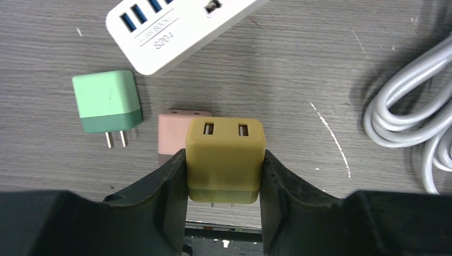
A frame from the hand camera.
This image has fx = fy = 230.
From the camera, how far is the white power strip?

Approx. 6.0 inches

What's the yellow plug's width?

Approx. 1.5 inches

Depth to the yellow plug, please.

Approx. 4.4 inches

